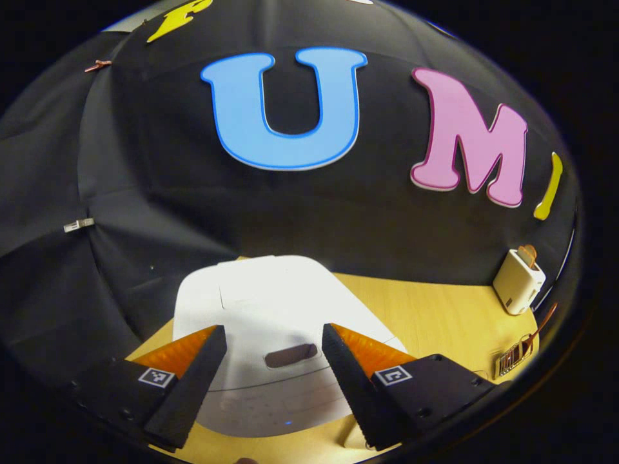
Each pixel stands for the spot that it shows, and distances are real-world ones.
Operator: Can you measure point (294, 229) to point (321, 160)? A rough figure will do.
Robot: Between point (294, 229) and point (321, 160), the distance is 21 cm.
Operator: I want to know how far point (321, 160) is from the camera. A rough figure will do.
Robot: From the lens, point (321, 160) is about 37 cm away.
Operator: how far away is point (353, 379) from the camera in this shot
A rough figure will do.
Robot: From the look of it, point (353, 379) is 8 cm from the camera.
Operator: What depth would a depth sensor at the camera report for point (294, 229)? A rough figure will do.
Robot: The camera is separated from point (294, 229) by 50 cm.
Operator: distance from camera to point (398, 269)? A rough figure will do.
Robot: The z-distance from the camera to point (398, 269) is 53 cm.
Operator: please estimate depth for point (182, 214)
A rough figure will do.
Robot: The distance between the lens and point (182, 214) is 52 cm.
